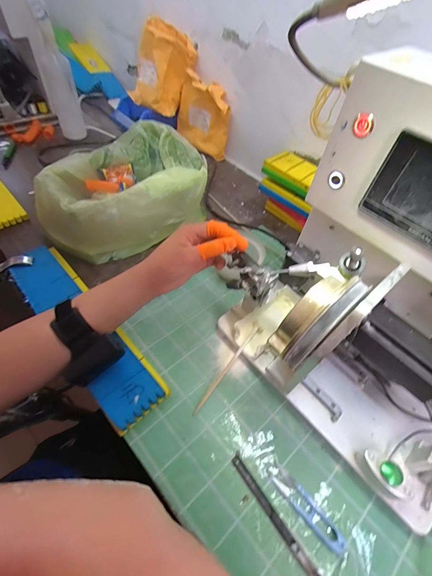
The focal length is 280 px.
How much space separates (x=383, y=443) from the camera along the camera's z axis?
35.2 cm

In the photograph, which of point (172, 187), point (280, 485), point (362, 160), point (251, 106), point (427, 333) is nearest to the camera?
point (362, 160)

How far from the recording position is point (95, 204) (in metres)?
0.443

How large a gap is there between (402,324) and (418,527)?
22.3 cm

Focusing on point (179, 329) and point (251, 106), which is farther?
point (251, 106)

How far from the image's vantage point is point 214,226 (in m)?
0.368

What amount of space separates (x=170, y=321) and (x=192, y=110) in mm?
611

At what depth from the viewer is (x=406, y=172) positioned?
10.28 inches

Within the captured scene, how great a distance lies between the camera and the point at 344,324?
255 mm

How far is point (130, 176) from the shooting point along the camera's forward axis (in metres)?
0.549

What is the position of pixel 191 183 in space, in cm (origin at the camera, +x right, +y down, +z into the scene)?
(-4.6, -19.7, 52.5)

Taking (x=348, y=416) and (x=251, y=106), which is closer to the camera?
(x=348, y=416)

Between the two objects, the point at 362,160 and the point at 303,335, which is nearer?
the point at 303,335

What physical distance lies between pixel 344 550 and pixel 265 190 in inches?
23.61

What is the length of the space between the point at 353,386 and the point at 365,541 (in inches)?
6.61

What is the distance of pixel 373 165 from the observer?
0.930 ft

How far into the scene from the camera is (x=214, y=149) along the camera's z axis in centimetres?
78.5

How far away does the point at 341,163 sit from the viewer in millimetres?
310

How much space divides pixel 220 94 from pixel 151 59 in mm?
214

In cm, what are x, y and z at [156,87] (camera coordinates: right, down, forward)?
(-15.5, -52.2, 72.6)

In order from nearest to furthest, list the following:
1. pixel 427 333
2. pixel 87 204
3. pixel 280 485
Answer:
pixel 280 485 → pixel 427 333 → pixel 87 204

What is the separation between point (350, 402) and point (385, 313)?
5.19 inches

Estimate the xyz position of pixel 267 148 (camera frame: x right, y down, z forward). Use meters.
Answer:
(0.131, -0.352, 0.701)
